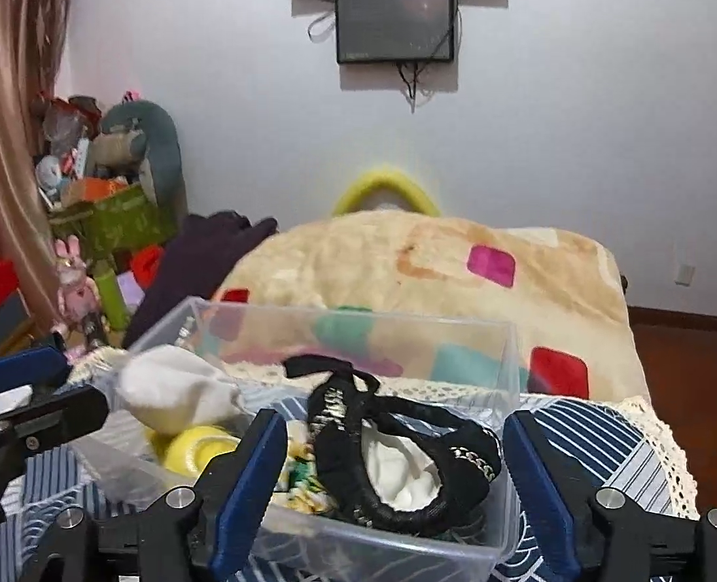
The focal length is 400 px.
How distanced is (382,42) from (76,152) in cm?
135.4

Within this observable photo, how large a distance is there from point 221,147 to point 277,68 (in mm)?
409

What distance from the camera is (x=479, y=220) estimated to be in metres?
1.458

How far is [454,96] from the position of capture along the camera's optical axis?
4.133 ft

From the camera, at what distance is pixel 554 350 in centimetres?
50.7

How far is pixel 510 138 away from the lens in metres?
1.278

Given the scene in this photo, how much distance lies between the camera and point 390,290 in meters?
0.621

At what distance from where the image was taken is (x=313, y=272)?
0.682 meters

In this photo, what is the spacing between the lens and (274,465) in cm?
9.7

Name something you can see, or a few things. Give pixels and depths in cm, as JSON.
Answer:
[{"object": "black pouch", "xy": [404, 462], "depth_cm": 15.5}, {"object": "bin", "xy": [404, 566], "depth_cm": 13.7}]

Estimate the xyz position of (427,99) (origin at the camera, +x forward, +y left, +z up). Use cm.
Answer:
(129.0, -22.8, 67.3)

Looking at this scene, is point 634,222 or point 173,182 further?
point 173,182

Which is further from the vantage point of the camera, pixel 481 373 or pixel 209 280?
pixel 209 280

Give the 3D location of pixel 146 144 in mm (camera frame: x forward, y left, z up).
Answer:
(1451, 890, 619)

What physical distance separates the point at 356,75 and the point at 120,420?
1.377 metres

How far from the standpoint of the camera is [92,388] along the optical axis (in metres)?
0.129

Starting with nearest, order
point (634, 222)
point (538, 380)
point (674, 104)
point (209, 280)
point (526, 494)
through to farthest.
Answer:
point (526, 494)
point (538, 380)
point (209, 280)
point (674, 104)
point (634, 222)

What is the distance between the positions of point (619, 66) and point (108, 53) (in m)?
2.166
